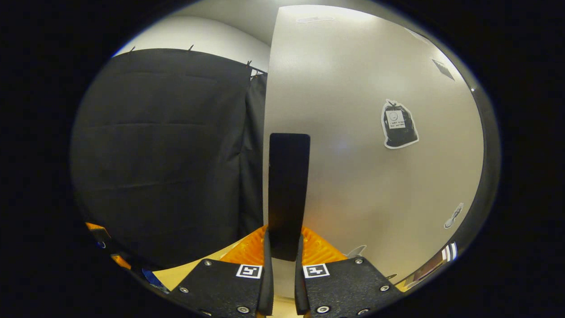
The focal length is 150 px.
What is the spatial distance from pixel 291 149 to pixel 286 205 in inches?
2.19

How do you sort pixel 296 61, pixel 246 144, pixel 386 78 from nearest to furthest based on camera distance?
1. pixel 386 78
2. pixel 296 61
3. pixel 246 144

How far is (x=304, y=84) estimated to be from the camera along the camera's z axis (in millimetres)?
162

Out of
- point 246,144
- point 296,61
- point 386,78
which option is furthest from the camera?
point 246,144

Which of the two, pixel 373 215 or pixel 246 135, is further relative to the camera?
pixel 246 135

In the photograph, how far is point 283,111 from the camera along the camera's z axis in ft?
0.577

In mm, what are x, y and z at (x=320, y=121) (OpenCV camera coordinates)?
(44, -50, 159)

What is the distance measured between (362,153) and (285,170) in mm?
91

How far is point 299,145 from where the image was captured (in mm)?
117

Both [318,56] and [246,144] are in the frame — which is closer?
[318,56]

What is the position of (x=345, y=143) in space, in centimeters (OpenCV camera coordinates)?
(7.0, -2.0, 15.0)

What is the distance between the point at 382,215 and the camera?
136 mm

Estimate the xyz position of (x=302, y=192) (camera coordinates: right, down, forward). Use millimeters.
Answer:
(17, 33, 119)

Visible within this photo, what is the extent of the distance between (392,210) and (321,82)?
0.203 m

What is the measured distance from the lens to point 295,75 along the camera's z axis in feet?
0.541

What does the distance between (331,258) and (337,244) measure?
10.2 centimetres

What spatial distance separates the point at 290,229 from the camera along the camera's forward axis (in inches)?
4.88

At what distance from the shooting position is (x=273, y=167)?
0.121 m

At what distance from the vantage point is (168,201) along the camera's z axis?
1.643ft

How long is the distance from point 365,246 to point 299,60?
1.039 feet

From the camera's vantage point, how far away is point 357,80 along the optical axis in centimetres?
13.5

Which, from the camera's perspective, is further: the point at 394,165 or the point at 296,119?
the point at 296,119

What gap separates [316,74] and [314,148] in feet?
0.365
